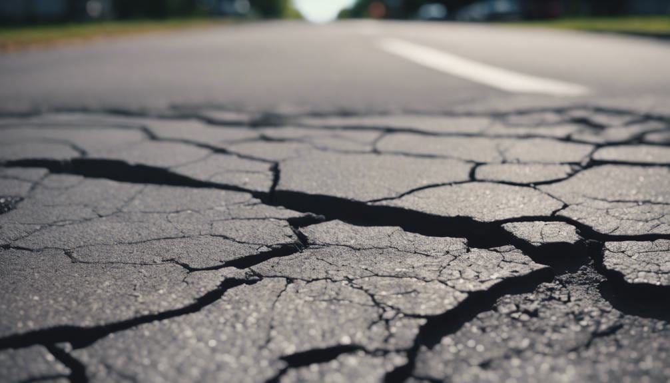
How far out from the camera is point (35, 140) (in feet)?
9.57

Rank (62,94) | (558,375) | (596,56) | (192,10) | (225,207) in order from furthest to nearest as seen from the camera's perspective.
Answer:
(192,10) > (596,56) > (62,94) > (225,207) > (558,375)

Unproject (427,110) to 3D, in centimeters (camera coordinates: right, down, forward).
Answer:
(56, -49, 347)

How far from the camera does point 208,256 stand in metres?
1.65

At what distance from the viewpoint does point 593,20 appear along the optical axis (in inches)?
563

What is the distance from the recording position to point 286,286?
58.2 inches

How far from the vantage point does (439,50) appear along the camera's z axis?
7215 millimetres

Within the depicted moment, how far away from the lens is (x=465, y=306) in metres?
1.38

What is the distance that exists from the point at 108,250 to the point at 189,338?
58 cm

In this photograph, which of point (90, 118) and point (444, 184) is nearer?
point (444, 184)

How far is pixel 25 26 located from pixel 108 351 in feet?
56.7

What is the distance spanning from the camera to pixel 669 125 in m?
2.93

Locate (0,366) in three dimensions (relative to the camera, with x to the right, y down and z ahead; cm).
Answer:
(-69, 36, 117)

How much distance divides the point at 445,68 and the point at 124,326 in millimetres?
4601

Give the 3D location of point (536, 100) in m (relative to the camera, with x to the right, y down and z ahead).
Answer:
(1.28, -0.57, 3.64)

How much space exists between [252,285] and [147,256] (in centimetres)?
37

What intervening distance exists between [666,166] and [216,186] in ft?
5.91

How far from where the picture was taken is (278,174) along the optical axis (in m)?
2.34

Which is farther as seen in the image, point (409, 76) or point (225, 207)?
point (409, 76)

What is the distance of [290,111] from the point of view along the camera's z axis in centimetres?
357

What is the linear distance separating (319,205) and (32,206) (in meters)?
1.03

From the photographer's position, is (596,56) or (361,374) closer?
(361,374)

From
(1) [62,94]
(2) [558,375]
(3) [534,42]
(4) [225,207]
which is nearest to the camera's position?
(2) [558,375]
